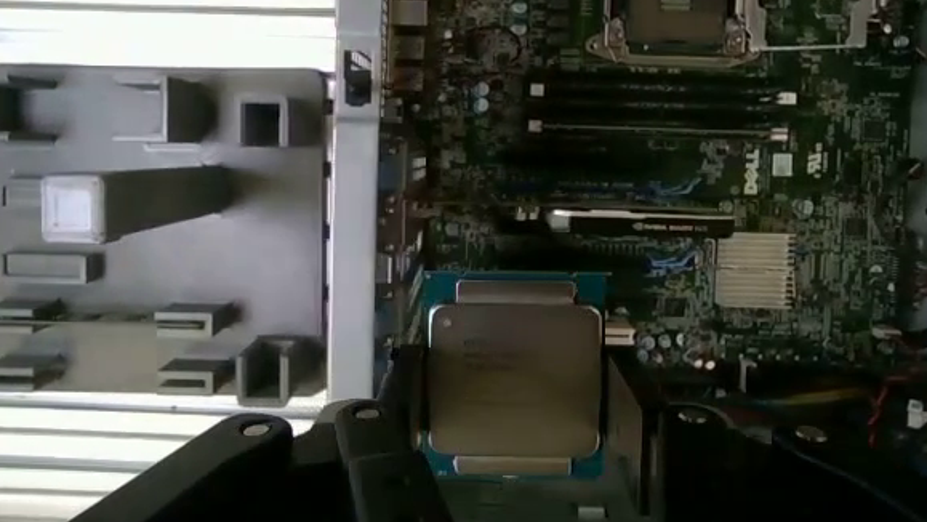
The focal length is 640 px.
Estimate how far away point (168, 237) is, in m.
0.40
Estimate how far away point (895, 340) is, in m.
0.38
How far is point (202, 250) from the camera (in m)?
0.40
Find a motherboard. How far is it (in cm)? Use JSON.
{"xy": [658, 55], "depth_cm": 37.3}
